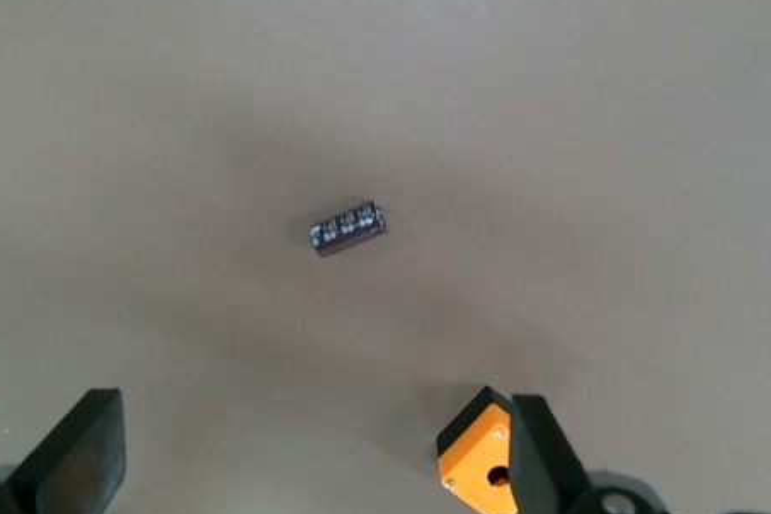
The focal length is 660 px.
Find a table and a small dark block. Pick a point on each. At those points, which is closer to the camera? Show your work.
Table: pixel (310, 407), depth: about 62.8 cm
Small dark block: pixel (346, 227), depth: about 56.5 cm
Comparison: 56.5 < 62.8
Answer: small dark block
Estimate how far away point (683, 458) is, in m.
0.630
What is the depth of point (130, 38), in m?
0.559
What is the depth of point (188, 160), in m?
0.580
